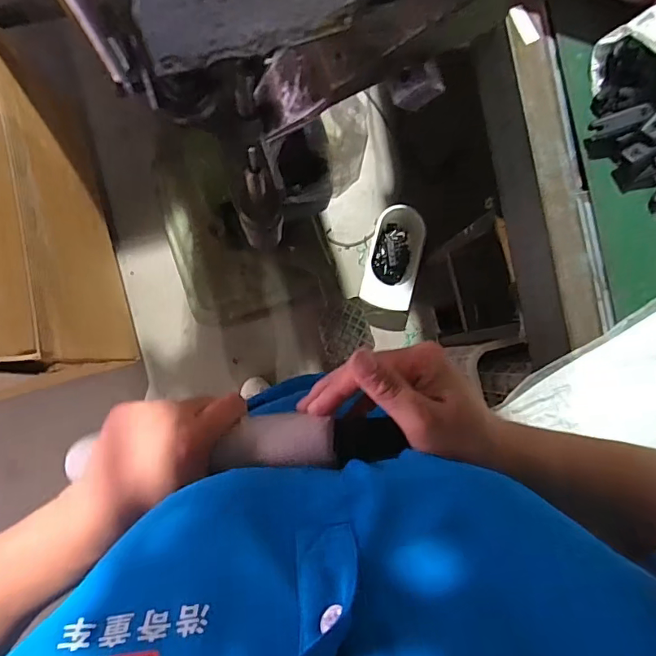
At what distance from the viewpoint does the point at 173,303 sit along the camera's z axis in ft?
4.490

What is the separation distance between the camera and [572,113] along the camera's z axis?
0.609m

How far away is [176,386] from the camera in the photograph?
4.511 ft

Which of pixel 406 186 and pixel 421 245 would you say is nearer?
pixel 421 245

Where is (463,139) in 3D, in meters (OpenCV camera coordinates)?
(0.443, -0.615, 1.510)

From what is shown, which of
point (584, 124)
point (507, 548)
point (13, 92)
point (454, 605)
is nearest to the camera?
point (454, 605)

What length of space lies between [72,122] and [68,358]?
750 mm

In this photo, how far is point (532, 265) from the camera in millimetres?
625

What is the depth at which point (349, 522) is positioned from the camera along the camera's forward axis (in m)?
0.224

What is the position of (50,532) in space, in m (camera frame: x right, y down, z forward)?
(-0.163, 0.120, 0.271)

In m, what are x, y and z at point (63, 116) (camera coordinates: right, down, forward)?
(-0.704, -0.561, 1.229)

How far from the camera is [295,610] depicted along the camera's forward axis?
18.6cm

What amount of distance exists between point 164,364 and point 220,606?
4.142 ft

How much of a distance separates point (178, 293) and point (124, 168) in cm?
43.5

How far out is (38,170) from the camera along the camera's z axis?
0.875 metres

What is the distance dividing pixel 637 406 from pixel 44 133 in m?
1.173

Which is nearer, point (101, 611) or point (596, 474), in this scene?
point (101, 611)

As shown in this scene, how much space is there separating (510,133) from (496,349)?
547 mm

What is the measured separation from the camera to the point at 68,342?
0.857m

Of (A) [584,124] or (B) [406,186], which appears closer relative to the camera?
(A) [584,124]

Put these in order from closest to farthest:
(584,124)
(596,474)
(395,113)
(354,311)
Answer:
(596,474) < (584,124) < (354,311) < (395,113)

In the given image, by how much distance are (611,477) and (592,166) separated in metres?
0.472

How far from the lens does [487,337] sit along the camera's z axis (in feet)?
3.843
